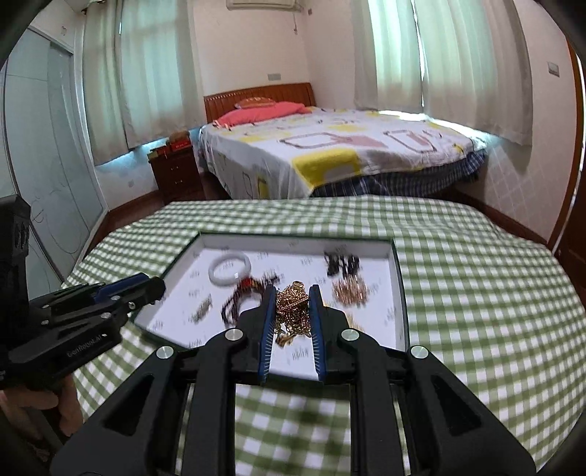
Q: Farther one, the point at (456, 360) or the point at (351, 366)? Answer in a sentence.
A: The point at (456, 360) lies farther out.
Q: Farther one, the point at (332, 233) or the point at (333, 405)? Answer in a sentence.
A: The point at (332, 233) lies farther out.
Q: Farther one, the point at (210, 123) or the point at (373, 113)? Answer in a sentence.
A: The point at (210, 123) lies farther out.
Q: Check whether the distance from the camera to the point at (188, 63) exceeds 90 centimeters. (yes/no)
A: yes
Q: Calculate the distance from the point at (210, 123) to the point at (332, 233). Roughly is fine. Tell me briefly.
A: Straight line: 227 centimeters.
